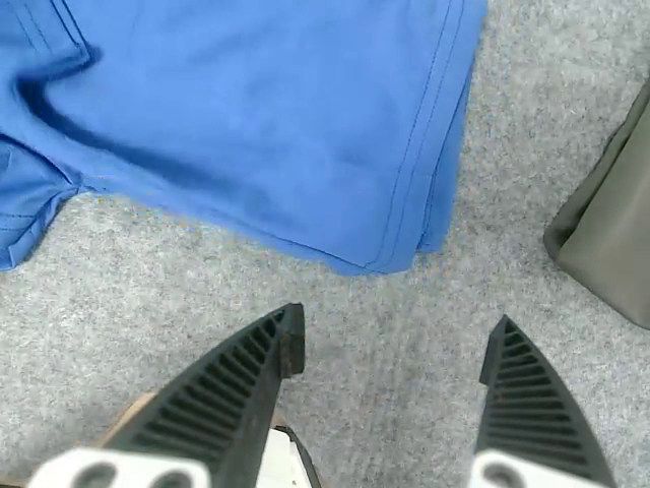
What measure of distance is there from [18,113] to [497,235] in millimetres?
242

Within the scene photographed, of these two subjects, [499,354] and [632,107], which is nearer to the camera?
[499,354]

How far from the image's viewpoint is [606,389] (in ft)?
0.858

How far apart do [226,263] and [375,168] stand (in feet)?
0.298

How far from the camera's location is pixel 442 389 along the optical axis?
252 millimetres

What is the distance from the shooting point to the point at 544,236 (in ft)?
0.821

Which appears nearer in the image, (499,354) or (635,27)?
(499,354)

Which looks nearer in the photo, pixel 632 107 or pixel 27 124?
pixel 27 124

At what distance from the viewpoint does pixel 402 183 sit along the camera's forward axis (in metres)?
0.233

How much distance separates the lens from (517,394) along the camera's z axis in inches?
3.81

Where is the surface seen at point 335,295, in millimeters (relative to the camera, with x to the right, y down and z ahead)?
(1, 27, 243)

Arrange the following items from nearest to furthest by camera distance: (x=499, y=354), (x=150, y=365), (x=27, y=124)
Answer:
(x=499, y=354) < (x=27, y=124) < (x=150, y=365)

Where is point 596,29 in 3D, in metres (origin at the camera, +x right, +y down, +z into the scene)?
(0.141, -0.115, 0.245)

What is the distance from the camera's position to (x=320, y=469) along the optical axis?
249mm

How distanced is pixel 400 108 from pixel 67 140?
0.162m

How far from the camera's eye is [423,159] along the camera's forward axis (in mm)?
234

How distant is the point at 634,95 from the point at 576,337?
13.6cm

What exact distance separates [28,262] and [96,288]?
35mm

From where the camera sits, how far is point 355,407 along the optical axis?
0.248 metres

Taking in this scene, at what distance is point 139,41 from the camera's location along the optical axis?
0.224 m

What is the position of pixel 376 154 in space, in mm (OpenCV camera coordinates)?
(22, -46, 233)

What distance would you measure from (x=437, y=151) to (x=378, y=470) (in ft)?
0.572

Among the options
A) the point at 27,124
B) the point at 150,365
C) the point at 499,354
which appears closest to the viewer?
the point at 499,354
